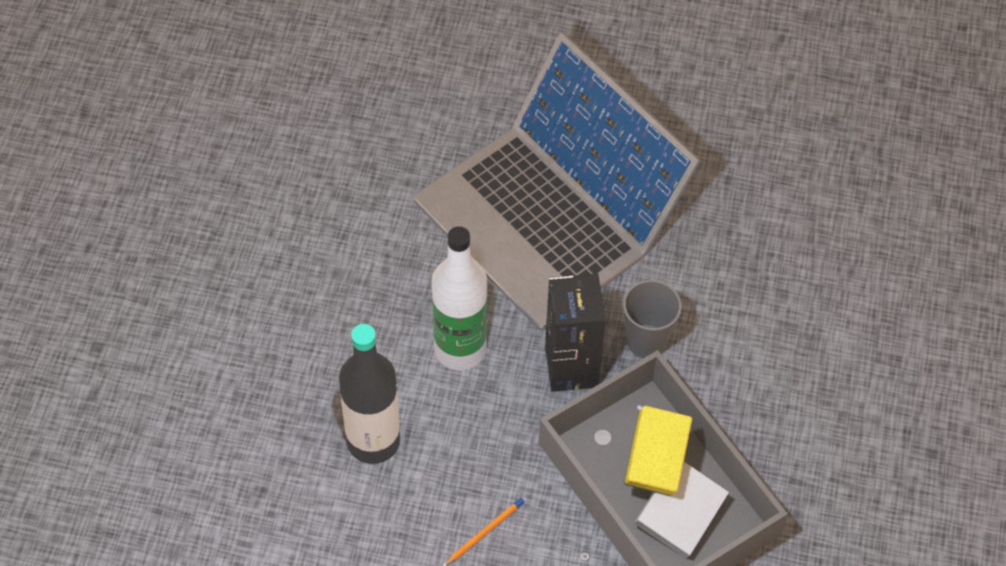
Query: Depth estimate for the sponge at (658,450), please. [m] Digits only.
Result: 2.71
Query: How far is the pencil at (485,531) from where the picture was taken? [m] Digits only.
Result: 2.75
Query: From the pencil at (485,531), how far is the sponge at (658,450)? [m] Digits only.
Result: 0.26
